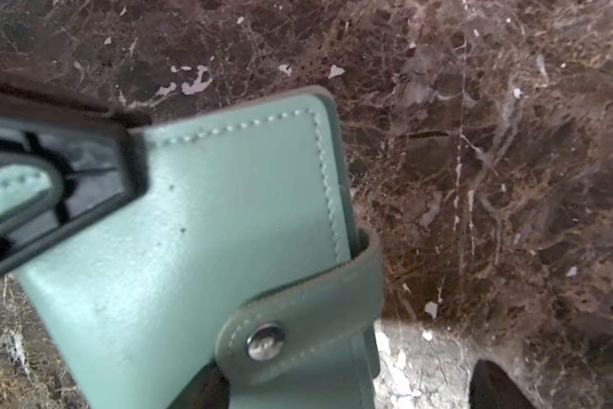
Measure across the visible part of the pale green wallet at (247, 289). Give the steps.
Actual size ≈ 7.8 cm
Opposite edges: (60, 351), (379, 246)
Size in pixels = √((379 - 60)² + (351 - 246)²) = 336 px
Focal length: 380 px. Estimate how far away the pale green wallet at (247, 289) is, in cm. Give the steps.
Depth = focal length × actual size / size in pixels = 380 × 7.8 / 336 = 8.8 cm
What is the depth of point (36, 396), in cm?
23.8
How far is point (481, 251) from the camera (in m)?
0.157
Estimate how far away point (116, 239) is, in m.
0.081
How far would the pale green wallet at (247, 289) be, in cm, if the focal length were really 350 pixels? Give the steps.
Depth = focal length × actual size / size in pixels = 350 × 7.8 / 336 = 8.1 cm
